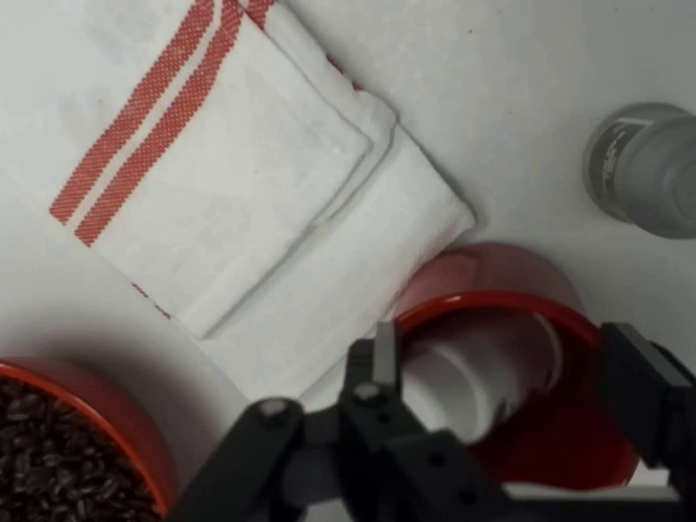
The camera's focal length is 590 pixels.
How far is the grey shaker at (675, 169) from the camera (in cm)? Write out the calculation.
Actual size ≈ 3.6 cm
Edges: (654, 234), (693, 114)
Size in pixels = √((693 − 654)² + (234 − 114)²) = 126 px
Depth = focal length × actual size ÷ size in pixels = 590 × 3.6 ÷ 126 = 16.9 cm
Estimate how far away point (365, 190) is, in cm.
24.1
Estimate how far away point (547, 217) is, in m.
0.240
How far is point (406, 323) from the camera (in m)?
0.180
